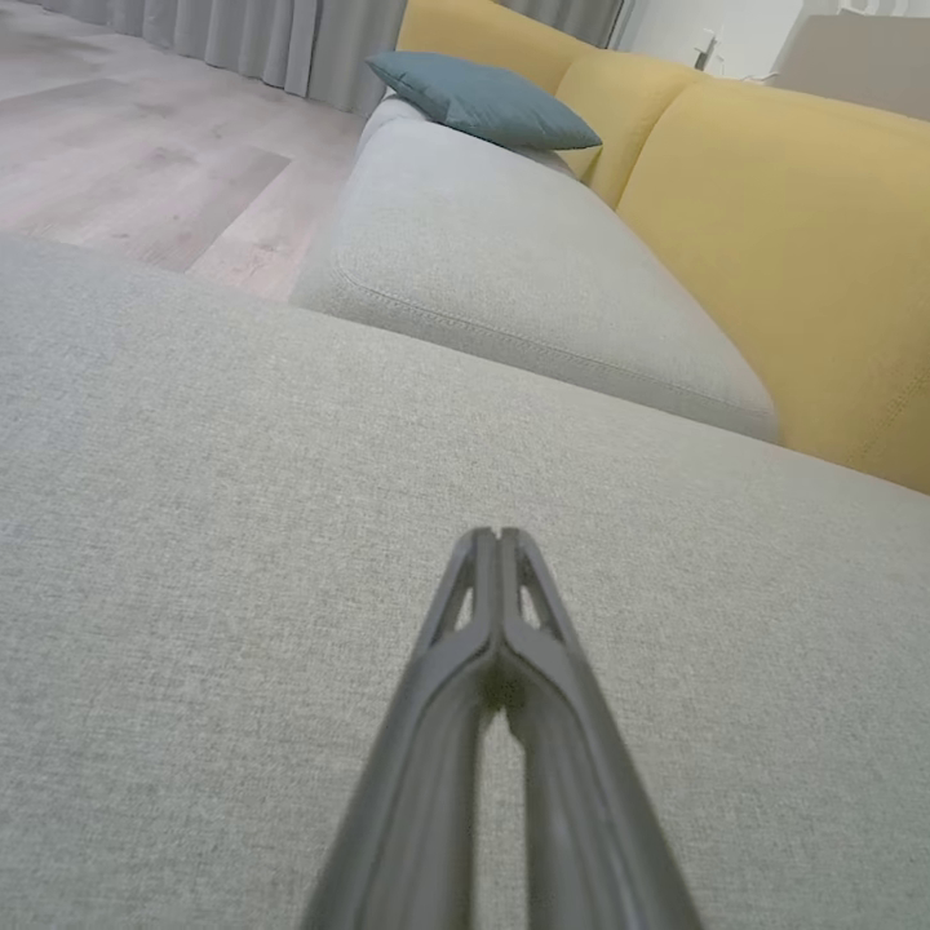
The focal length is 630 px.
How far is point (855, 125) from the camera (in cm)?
84.8
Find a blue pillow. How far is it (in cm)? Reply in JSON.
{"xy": [485, 101], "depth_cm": 150.6}
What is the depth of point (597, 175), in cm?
171.7
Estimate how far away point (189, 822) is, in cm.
16.1
